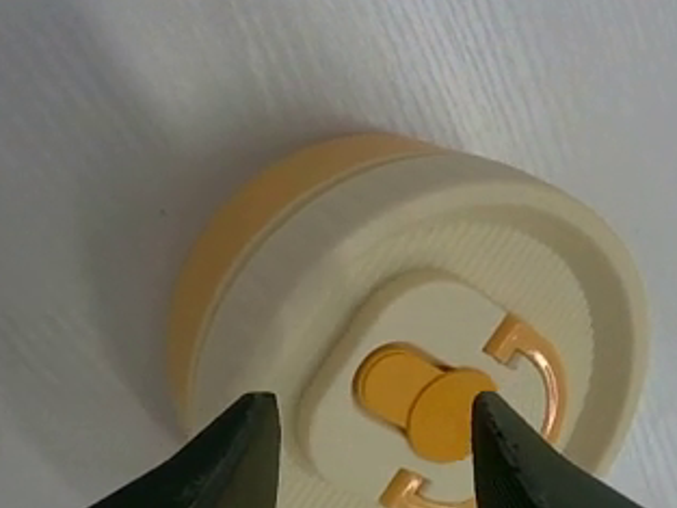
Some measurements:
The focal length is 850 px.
**Question:** Can you estimate how far the spot at (x=68, y=318) is from the spot at (x=427, y=409)?
(1) 4 inches
(2) 2 inches
(3) 3 inches
**Answer:** 1

**Question:** Where along the depth axis is the spot at (x=68, y=318), counting from the camera?
(1) 9 inches
(2) 19 inches
(3) 41 inches
**Answer:** 1

**Question:** What's the range from the camera to the spot at (x=440, y=305)?
(1) 7 inches
(2) 15 inches
**Answer:** 1

**Question:** What's the as-the-crow-flies distance from the spot at (x=275, y=52) to the spot at (x=70, y=165)?
(1) 4 inches
(2) 2 inches
**Answer:** 2

